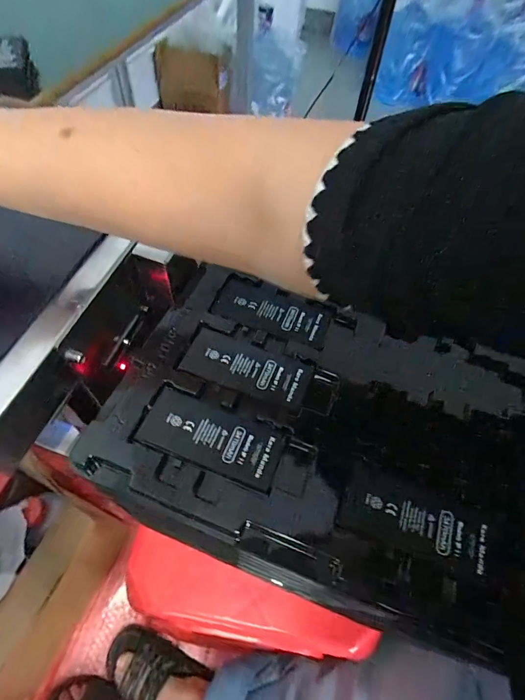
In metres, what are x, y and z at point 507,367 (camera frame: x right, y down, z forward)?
(0.149, 0.011, 0.232)

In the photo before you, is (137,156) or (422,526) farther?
(422,526)

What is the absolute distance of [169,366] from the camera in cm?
29.8

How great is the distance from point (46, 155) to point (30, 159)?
0.033 feet

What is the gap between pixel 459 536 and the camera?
0.245 meters

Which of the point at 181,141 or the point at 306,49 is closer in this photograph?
the point at 181,141

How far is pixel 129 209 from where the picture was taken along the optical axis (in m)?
0.211

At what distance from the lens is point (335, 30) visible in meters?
2.216

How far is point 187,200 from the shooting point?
19.6 centimetres

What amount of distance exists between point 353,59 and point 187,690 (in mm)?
1445

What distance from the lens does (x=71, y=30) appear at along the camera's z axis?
1266mm

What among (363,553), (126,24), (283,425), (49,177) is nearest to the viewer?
(49,177)

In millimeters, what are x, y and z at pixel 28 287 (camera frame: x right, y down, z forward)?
(-216, -58, 352)

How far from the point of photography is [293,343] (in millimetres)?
319

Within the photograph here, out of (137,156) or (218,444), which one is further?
(218,444)

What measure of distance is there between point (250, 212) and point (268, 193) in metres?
0.013

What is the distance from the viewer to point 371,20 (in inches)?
75.47

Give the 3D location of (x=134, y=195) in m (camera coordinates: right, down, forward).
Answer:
(-0.068, -0.083, 0.203)

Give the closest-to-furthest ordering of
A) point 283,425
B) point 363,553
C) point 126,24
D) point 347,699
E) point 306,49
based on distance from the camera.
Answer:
point 363,553 < point 283,425 < point 347,699 < point 126,24 < point 306,49

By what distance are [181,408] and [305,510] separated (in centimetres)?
11.2

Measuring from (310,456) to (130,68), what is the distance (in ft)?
5.244

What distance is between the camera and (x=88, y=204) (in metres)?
0.215

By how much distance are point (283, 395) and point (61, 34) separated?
1.657m
